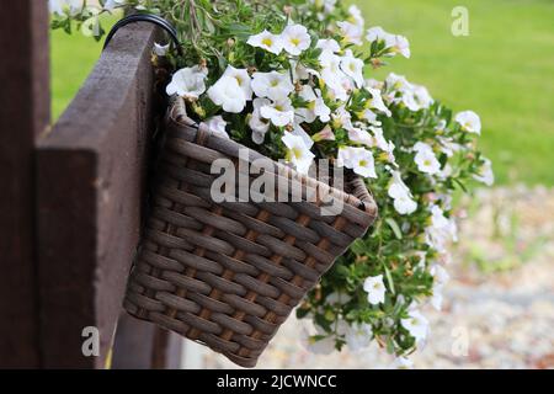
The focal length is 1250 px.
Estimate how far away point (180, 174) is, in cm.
101.5
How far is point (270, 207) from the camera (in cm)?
100.8
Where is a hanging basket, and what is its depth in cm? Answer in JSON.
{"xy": [230, 241], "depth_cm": 103.6}
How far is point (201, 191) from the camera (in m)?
1.019
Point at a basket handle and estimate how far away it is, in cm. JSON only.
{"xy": [149, 20], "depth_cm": 111.1}
